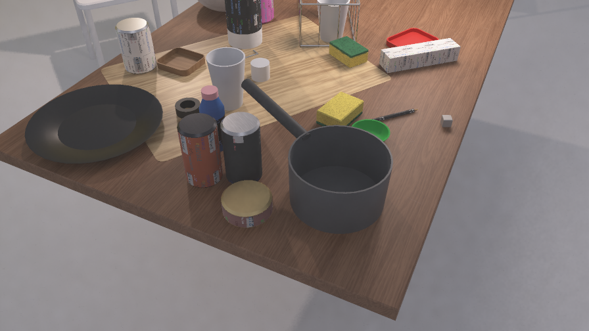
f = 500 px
The segment joining the cup at pixel <227, 75> and the can at pixel <200, 150> has a length of 23.1 cm.
In camera coordinates, the can at pixel <200, 150> has a depth of 83.5 cm.
The distance between the lens and the cup at pixel <227, 75> is 100.5 cm.
Measured from the camera, point <212, 138> is 83.4 cm away.
The depth of point <262, 136> is 100.9 cm.
The scene depth at point <361, 6> is 146.4 cm.
Between point <91, 153> and point <385, 181>, the one lying at greater depth is point <91, 153>.
